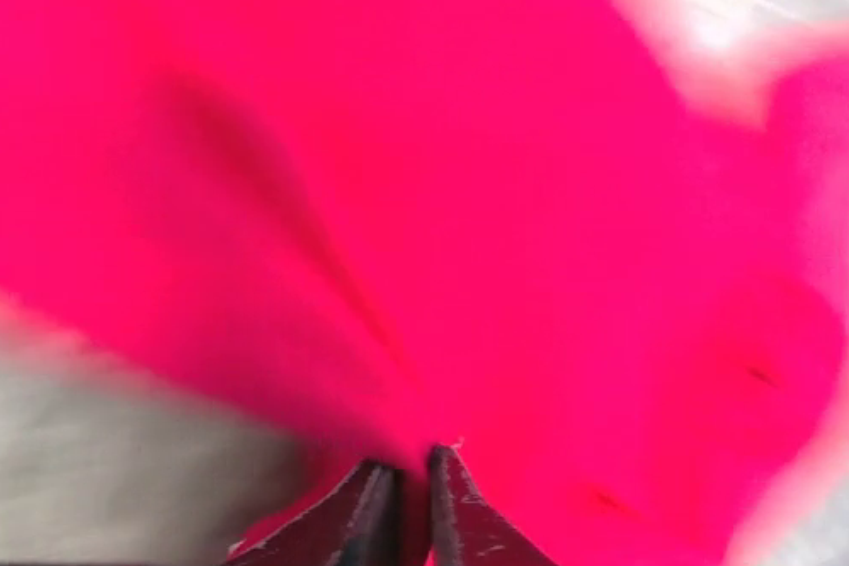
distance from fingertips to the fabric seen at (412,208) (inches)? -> Around 4.1in
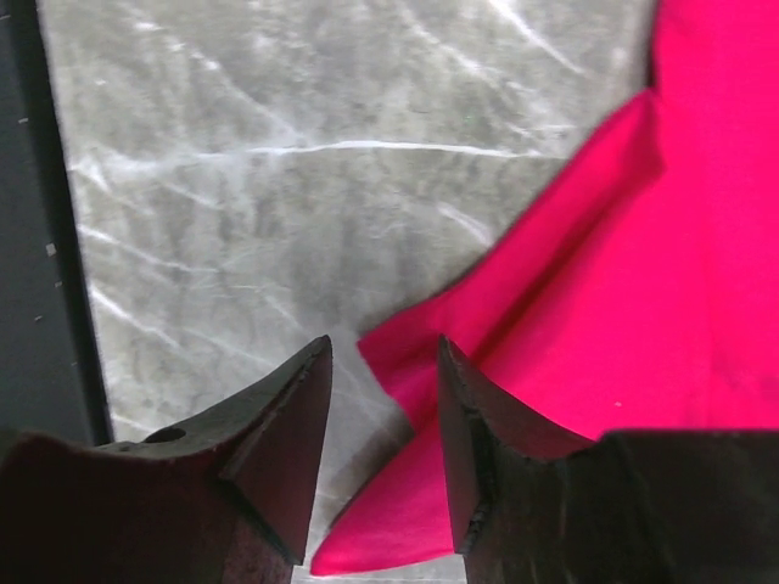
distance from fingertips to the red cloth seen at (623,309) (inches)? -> Around 3.0in
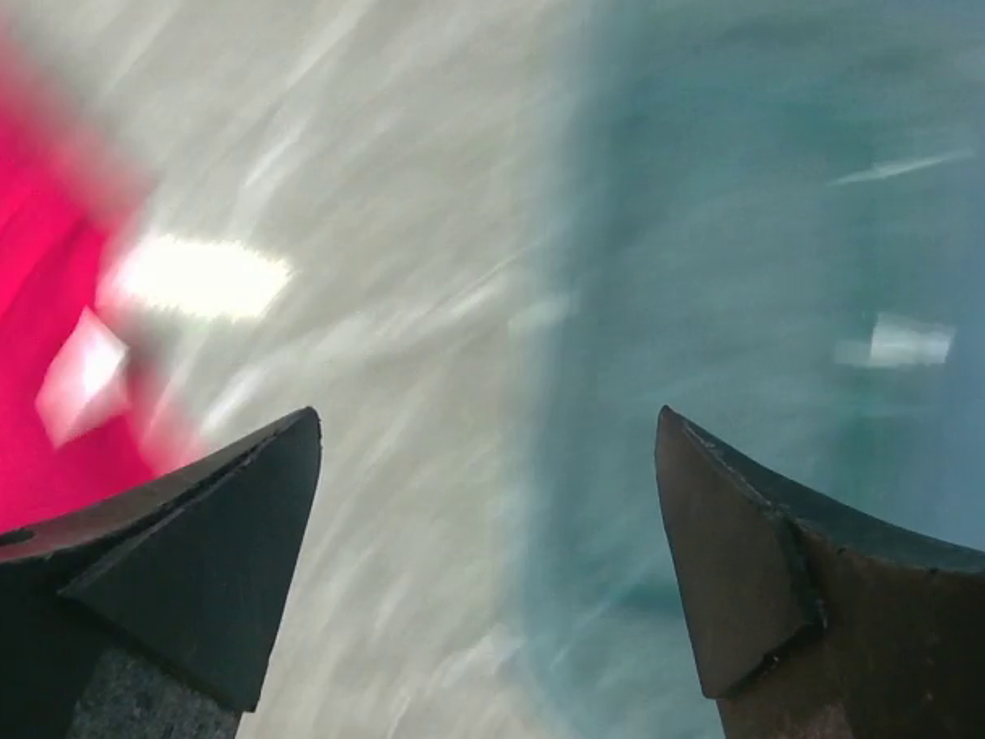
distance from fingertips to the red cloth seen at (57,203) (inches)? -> Around 10.8in
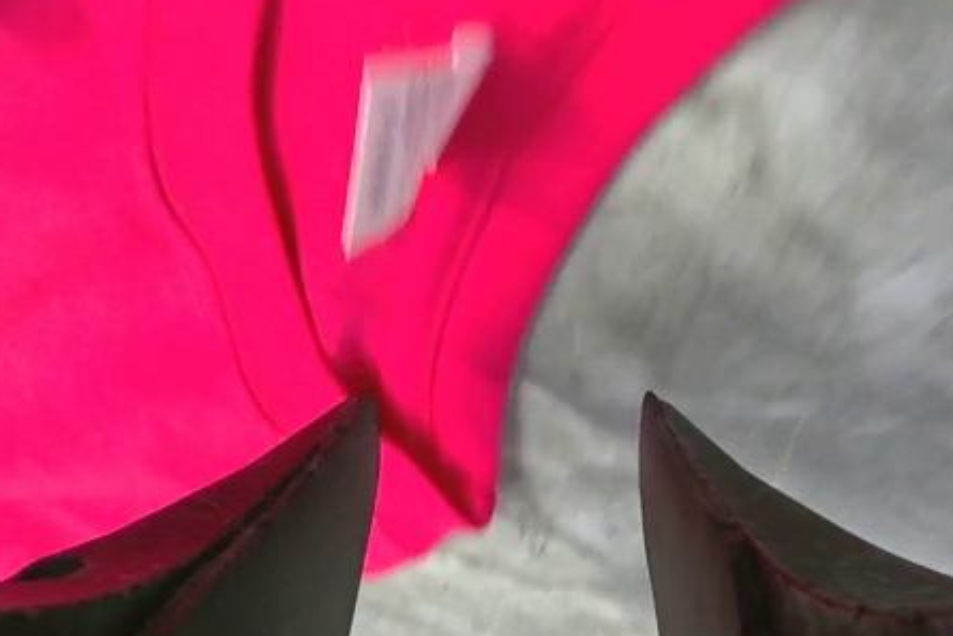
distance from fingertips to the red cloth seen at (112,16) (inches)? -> Around 4.0in
